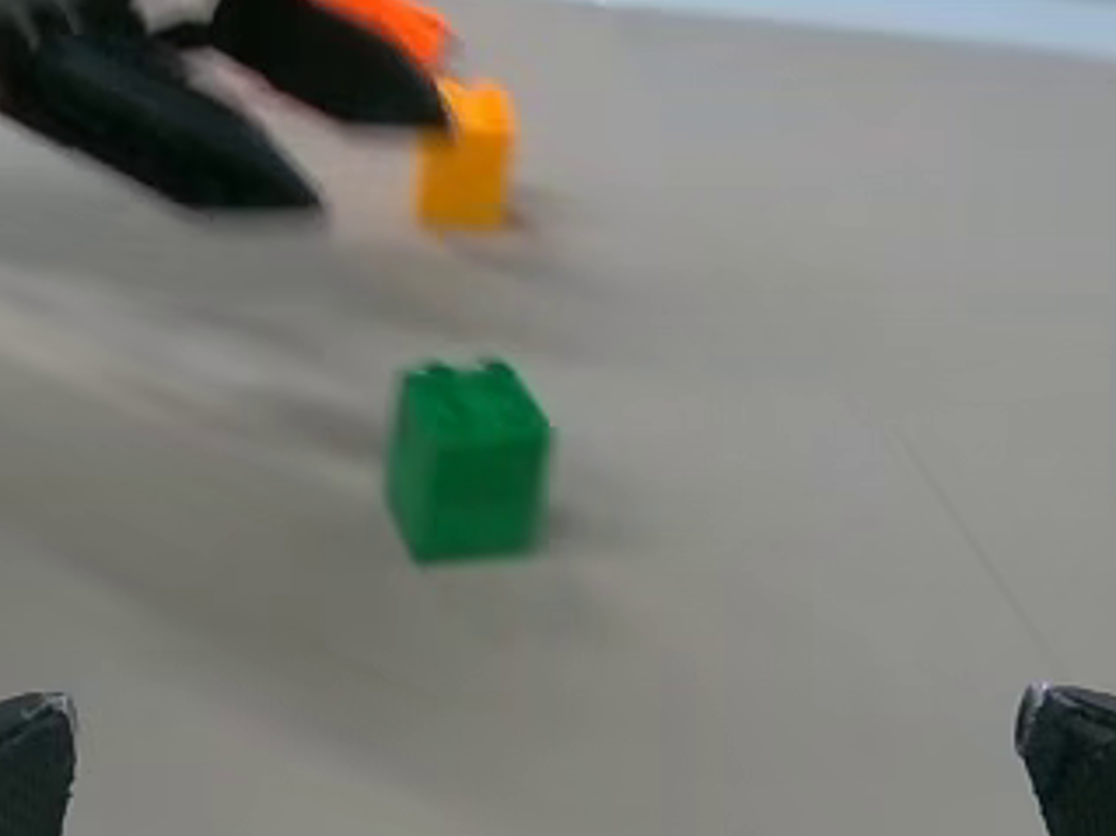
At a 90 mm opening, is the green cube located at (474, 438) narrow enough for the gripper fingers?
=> Yes
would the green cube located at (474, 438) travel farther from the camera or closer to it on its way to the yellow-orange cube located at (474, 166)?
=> Farther
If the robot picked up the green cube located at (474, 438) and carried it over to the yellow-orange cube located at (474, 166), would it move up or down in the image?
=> Up
